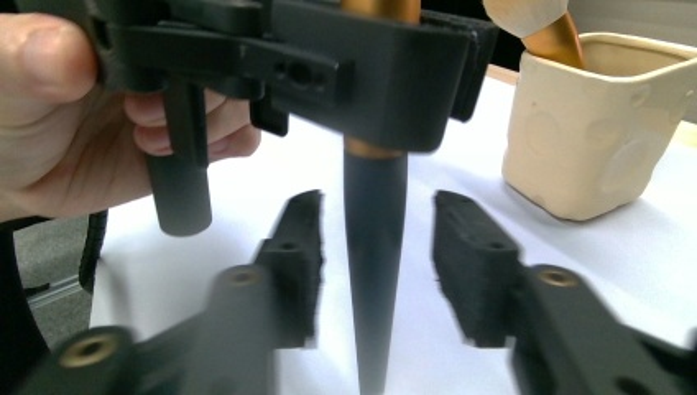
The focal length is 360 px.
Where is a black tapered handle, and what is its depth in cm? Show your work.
Location: (373, 272)
Endpoints: (349, 265), (398, 265)
Size in the image = 398 - 349 = 49 px
Physical size ≈ 1.2 cm
Distance from the camera = focal length · physical size / size in the image = 360 · 1.2 / 49 = 8.8 cm
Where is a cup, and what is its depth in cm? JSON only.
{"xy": [594, 134], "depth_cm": 21.4}
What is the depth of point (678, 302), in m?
0.203
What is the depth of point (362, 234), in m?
0.085
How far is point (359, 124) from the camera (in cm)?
7.2
